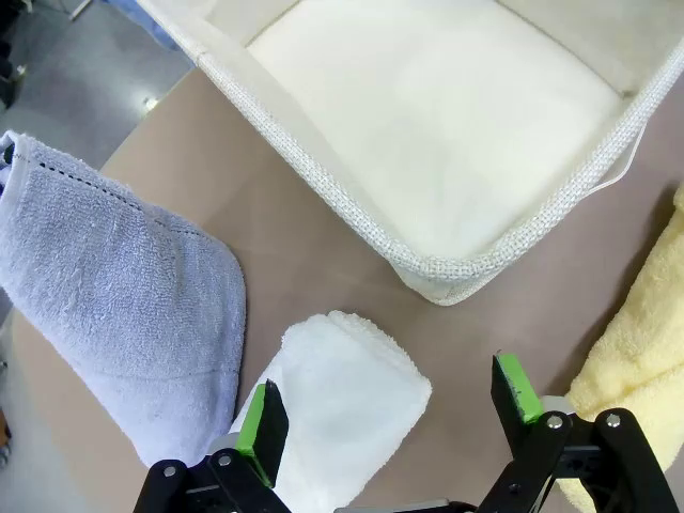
Estimate how far from the lens point (341, 321) is. Measure in millimeters. Just the number. 187
what is distance of point (552, 50) to the camera
Measure in millimeters. Just the number. 231
Depth to point (423, 182), please. Measure in millimeters. Just the number. 245
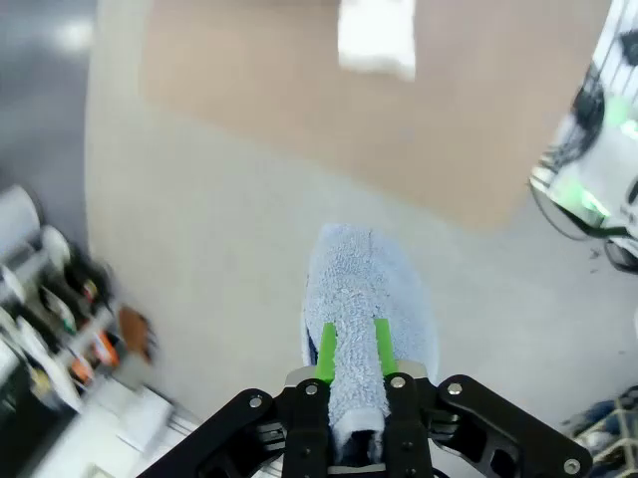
Estimate how far from the lens point (537, 382) is. Measure in millimeters. Just the number. 1777
what is distance of point (229, 189) to the camera
Measure in millimeters. Just the number. 1582
Depth to point (358, 27), please. Measure in millimeters. Just the number. 383
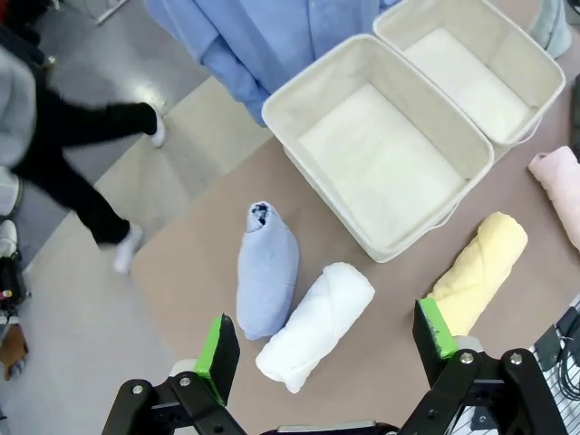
Estimate how far from the lens point (105, 165) is. Measure in millimeters. Just the number. 1824
what is distance of point (102, 260) to the camera
Measure in millimeters. Just the number. 1698
Depth to point (110, 327), please. Measure in millimeters. Just the number. 1617
